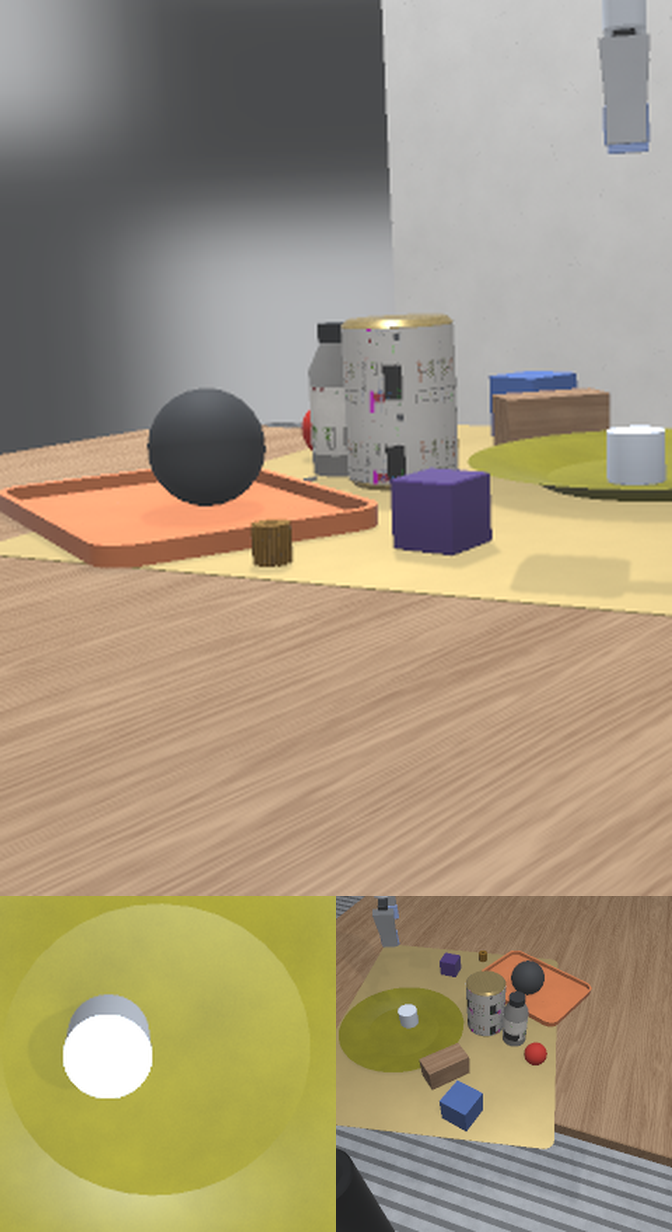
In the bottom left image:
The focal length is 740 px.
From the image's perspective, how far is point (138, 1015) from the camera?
1.016 ft

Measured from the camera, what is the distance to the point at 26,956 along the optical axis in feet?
1.025

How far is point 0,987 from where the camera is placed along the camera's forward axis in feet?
1.035

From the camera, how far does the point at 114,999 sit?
0.315 metres

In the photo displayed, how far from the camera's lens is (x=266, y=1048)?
1.099 feet

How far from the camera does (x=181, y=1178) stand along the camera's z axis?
35.4cm

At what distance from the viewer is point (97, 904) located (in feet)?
1.007
